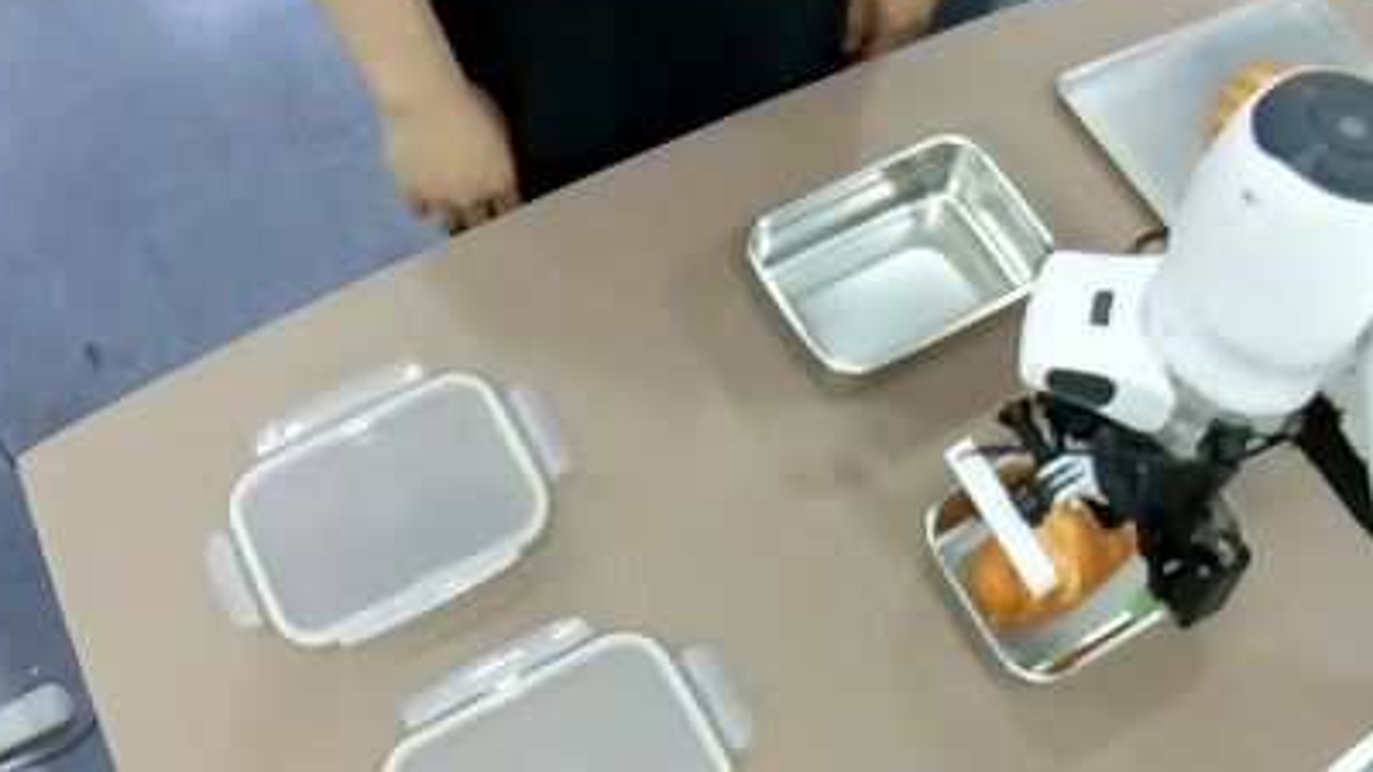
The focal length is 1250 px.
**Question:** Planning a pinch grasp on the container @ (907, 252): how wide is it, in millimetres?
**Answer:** About 126 millimetres.

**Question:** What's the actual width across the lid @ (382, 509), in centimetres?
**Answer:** About 19 centimetres.

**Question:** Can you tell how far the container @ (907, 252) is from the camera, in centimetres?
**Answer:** About 83 centimetres.

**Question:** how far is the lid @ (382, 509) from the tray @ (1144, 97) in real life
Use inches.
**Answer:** About 26 inches.

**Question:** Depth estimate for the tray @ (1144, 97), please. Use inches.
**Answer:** About 34 inches.

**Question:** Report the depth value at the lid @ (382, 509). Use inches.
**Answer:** About 30 inches.

